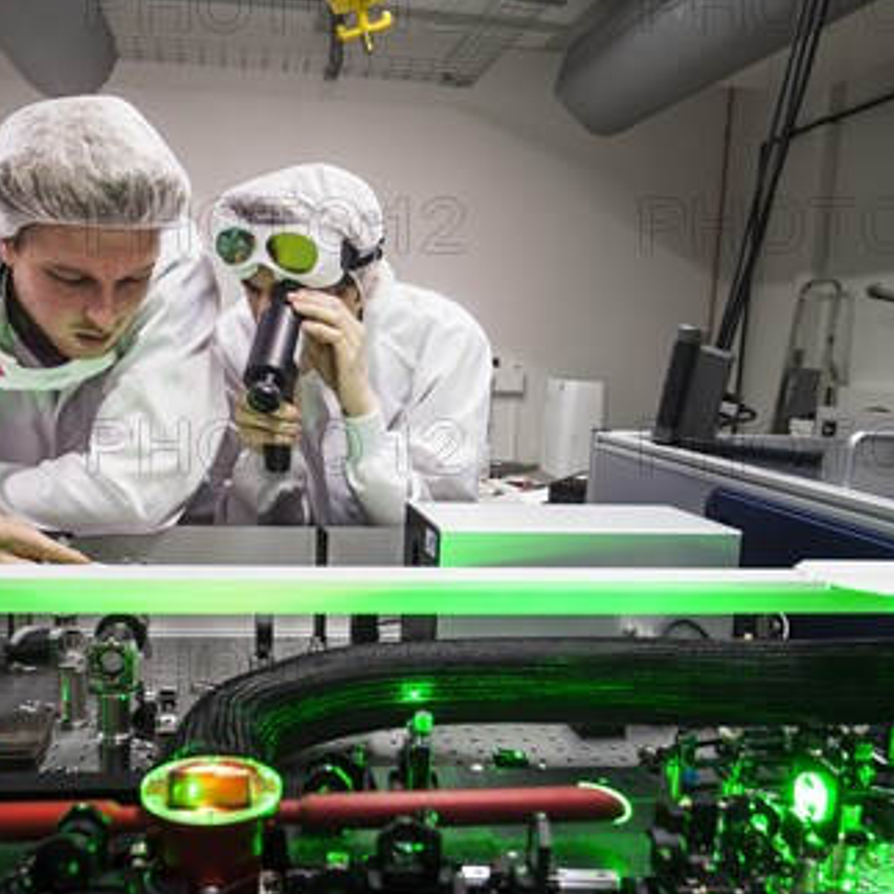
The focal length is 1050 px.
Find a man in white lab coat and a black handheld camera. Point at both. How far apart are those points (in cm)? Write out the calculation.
Man in white lab coat: at (20, 358), depth ≈ 121.4 cm
Black handheld camera: at (275, 366), depth ≈ 119.3 cm
Difference in the image plane ≈ 29.7 cm
Depth difference = 121.4 − 119.3 = 2.1 cm
Total distance = √(difference in the image plane² + depth difference²) = √(29.7² + 2.1²) = 29.8 cm
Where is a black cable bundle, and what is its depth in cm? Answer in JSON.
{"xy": [568, 687], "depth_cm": 81.7}
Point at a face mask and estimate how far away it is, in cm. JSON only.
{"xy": [20, 372], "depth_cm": 121.6}
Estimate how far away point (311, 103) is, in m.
2.915
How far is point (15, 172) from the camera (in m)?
1.136
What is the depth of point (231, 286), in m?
1.325
